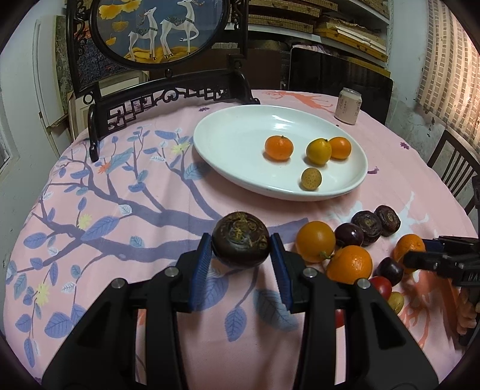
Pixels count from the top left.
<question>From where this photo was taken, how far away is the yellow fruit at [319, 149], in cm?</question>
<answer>22.4 centimetres or so.</answer>
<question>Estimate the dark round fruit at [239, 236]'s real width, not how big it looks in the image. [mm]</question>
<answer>37 millimetres, roughly.</answer>
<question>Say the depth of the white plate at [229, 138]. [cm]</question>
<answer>Close to 28.4 centimetres.</answer>
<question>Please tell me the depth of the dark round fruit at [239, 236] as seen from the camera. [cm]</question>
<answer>I'd say 11.2 centimetres.</answer>
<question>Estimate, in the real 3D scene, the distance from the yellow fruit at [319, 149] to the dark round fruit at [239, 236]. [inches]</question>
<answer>approx 6.9 inches</answer>
